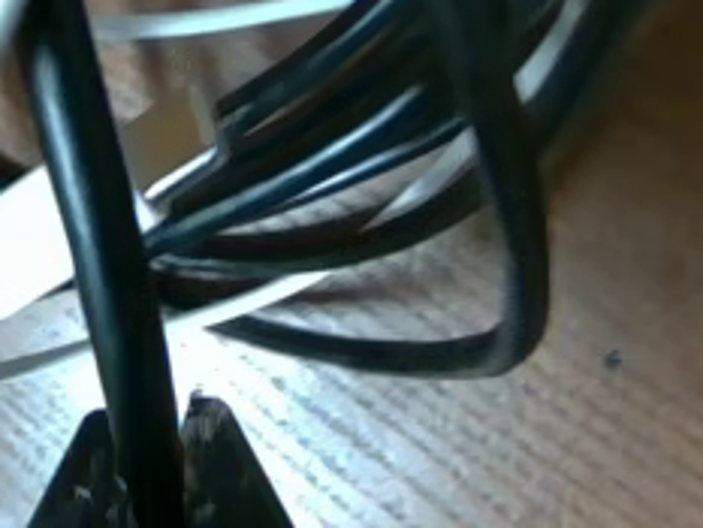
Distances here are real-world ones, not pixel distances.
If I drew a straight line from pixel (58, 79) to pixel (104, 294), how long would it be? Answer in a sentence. Measured point to point, pixel (58, 79) and pixel (104, 294) are 17 mm apart.
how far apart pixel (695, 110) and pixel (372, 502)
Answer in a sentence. Measured in 3D, the distance from pixel (695, 110) to pixel (372, 502) is 75 mm.
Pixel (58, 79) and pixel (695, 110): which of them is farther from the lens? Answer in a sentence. Of the two, pixel (58, 79) and pixel (695, 110), the farther is pixel (695, 110).
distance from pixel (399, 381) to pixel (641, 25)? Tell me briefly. The Euclidean distance from pixel (399, 381) to pixel (641, 25) measures 62 mm.
